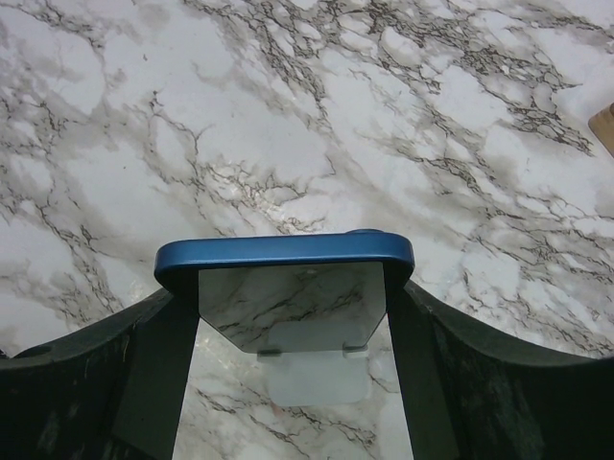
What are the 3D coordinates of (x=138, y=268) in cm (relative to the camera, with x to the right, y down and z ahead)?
(-12.5, 2.7, 27.5)

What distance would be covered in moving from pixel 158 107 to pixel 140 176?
0.058 metres

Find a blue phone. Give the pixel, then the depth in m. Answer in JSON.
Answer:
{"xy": [285, 257], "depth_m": 0.100}

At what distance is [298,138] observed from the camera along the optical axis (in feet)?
0.943

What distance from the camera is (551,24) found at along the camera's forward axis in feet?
0.973

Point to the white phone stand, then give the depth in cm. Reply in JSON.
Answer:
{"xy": [317, 379], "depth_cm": 25.2}

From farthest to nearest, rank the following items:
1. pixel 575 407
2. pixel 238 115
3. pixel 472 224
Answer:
pixel 238 115, pixel 472 224, pixel 575 407

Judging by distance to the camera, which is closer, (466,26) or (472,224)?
(472,224)

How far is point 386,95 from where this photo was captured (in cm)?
29.1

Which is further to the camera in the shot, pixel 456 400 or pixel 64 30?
pixel 64 30

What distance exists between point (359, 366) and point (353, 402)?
26 mm

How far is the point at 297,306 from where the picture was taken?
0.464 feet

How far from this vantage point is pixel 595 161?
0.277 m

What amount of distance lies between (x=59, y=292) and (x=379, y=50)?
307 millimetres

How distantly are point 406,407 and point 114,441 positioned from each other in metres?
0.083

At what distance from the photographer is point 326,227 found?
27.5 cm

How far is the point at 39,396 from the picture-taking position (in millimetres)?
61

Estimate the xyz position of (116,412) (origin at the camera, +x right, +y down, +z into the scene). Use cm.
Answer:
(-4.4, 4.1, 8.4)

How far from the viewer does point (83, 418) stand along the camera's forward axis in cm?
7.2
